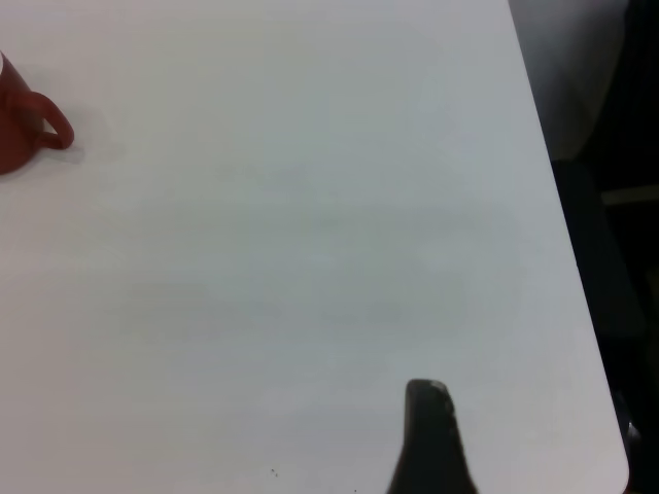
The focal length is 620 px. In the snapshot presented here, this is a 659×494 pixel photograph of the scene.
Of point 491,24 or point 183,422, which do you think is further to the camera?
point 491,24

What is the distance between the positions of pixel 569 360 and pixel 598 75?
83.2cm

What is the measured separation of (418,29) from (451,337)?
0.348 metres

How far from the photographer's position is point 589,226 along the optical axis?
79.2cm

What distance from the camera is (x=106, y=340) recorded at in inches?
19.44

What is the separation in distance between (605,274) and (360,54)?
0.392 meters

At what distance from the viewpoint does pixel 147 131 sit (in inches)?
23.44

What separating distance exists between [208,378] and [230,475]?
74 millimetres

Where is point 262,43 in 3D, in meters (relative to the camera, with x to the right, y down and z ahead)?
(-0.064, -0.217, 0.654)

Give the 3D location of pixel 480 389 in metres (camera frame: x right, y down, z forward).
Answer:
(0.120, 0.105, 0.481)

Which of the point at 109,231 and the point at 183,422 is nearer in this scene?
the point at 183,422

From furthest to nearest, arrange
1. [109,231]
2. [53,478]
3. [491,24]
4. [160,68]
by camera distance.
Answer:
[491,24]
[160,68]
[109,231]
[53,478]

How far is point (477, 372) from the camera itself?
0.488 meters

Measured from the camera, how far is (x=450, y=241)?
21.42 inches

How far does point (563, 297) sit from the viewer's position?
20.47 inches

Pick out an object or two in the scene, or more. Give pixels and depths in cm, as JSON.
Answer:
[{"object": "red cup", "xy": [23, 128], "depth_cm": 53.1}]

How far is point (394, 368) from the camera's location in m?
0.488

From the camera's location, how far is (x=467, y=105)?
619mm
